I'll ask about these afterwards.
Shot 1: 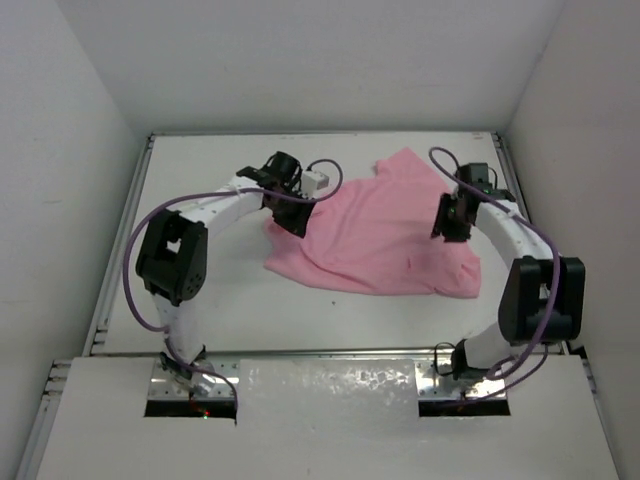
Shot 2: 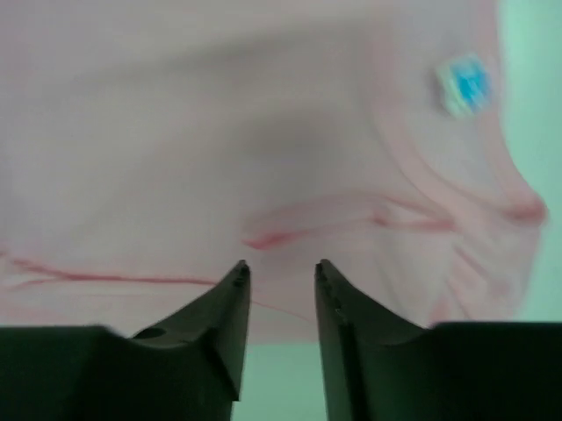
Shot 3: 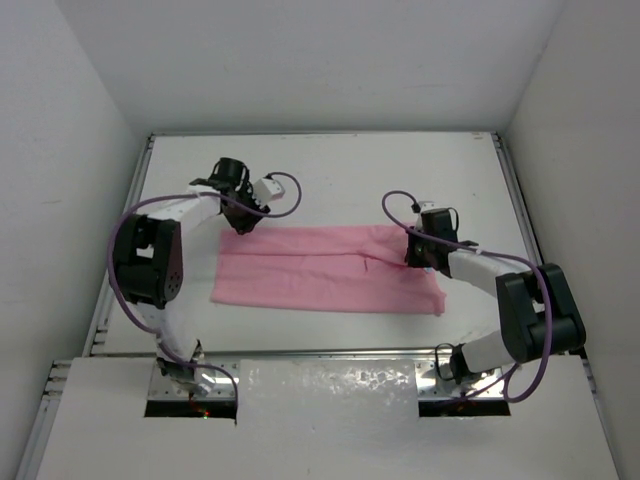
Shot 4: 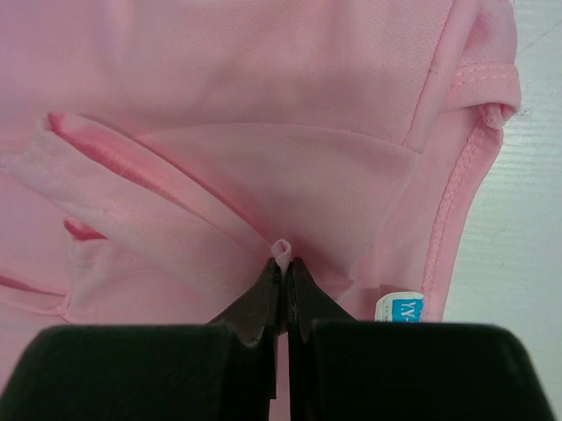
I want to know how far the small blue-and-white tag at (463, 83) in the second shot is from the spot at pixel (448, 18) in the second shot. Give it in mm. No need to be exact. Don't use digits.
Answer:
Thirty-four millimetres.
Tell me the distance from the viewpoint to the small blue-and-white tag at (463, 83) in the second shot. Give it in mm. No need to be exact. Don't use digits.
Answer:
One hundred eighty-six millimetres.
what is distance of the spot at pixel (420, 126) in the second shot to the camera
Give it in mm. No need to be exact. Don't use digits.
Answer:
One hundred ninety-nine millimetres.
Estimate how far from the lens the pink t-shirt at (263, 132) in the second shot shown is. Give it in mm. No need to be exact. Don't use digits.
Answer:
Two hundred fourteen millimetres.
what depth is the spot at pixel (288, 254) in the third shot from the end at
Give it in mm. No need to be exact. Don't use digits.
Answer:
Two hundred forty-nine millimetres.
